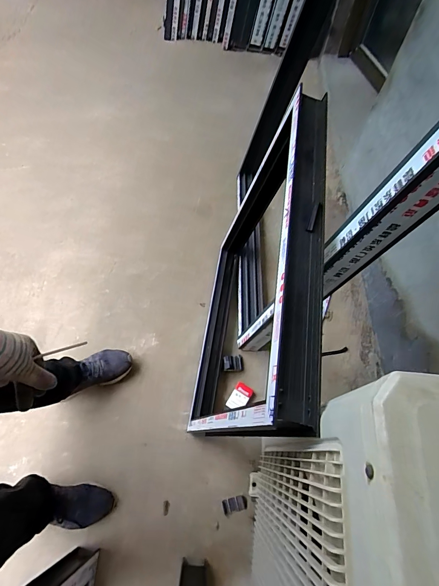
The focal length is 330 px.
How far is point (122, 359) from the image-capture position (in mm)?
1080

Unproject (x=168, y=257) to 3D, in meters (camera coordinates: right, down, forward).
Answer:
(-0.206, -0.144, 1.330)

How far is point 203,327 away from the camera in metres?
1.18

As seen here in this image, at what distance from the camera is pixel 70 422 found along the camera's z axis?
1.05m

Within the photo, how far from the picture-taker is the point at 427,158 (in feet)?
1.38

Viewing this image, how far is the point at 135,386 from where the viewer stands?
110.3 cm

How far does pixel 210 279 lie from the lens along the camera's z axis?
4.166 ft

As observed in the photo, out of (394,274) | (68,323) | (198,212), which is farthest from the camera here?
(198,212)

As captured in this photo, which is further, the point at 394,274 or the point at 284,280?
the point at 394,274

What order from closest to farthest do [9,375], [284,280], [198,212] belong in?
[9,375], [284,280], [198,212]

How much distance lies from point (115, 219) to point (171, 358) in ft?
2.28

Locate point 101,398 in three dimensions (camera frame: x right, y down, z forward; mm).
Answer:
(-388, 346, 1082)

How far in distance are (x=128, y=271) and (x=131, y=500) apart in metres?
0.76

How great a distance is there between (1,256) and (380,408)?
145.2 cm

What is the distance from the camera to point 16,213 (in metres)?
1.41

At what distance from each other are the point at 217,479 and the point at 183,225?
0.96 metres

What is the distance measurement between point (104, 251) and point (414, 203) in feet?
3.75

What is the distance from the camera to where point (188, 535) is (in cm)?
92.8

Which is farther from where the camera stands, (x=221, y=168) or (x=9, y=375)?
(x=221, y=168)

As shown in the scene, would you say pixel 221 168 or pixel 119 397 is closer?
pixel 119 397

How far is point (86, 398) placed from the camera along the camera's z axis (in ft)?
3.52

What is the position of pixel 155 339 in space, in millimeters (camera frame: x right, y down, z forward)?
(-226, 164, 1157)

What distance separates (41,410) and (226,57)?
2208mm
